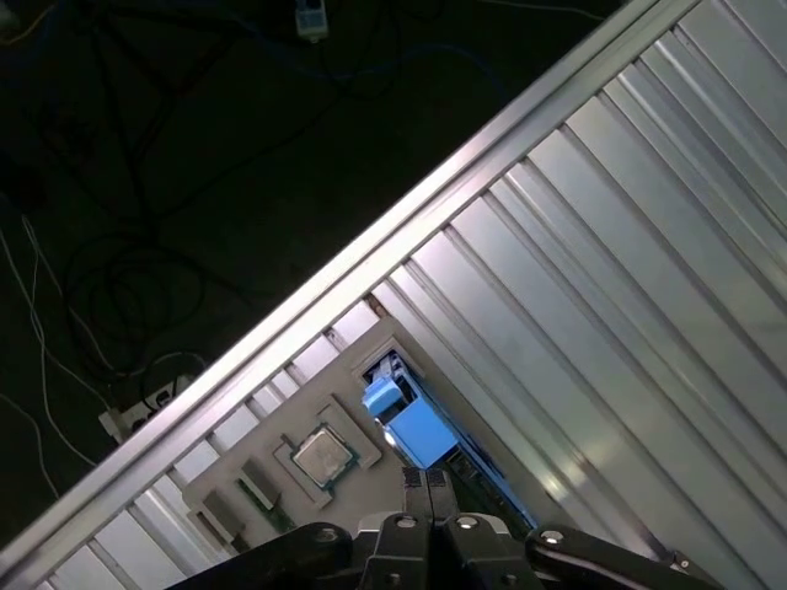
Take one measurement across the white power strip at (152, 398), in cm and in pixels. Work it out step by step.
Physical size ~ 21.9 cm
Endpoints: (107, 432), (183, 375)
Size in the image = sqrt((183 - 107)**2 + (432 - 375)**2) = 95 px
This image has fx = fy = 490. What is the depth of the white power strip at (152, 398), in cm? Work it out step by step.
Distance from the camera = focal length * physical size / size in the image = 490 * 21.9 / 95 = 113.0 cm
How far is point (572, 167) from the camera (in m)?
0.37
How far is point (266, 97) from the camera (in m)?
1.20
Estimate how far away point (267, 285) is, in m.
1.20
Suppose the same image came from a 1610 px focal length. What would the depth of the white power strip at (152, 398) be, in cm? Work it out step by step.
Distance from the camera = focal length * physical size / size in the image = 1610 * 21.9 / 95 = 371.1 cm
